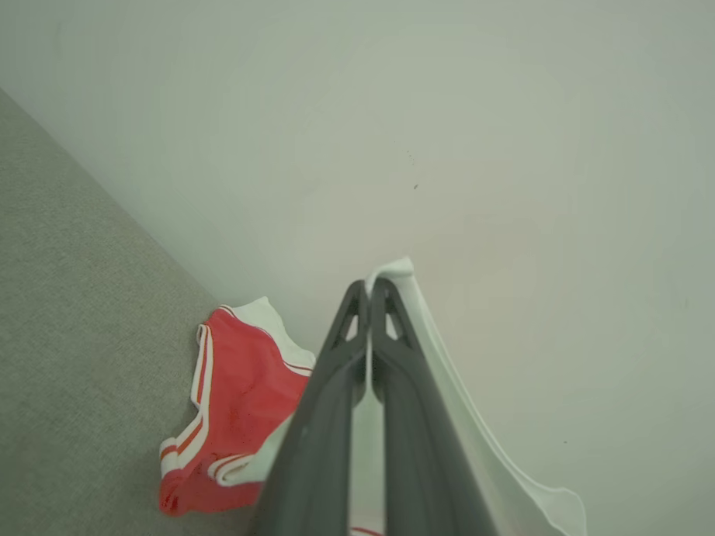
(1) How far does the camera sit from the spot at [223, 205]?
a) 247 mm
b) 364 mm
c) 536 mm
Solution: c
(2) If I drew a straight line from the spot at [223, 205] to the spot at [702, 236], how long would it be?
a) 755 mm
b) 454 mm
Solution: a
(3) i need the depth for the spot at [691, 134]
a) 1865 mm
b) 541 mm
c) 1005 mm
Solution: b
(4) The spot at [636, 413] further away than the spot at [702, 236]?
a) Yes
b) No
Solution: a
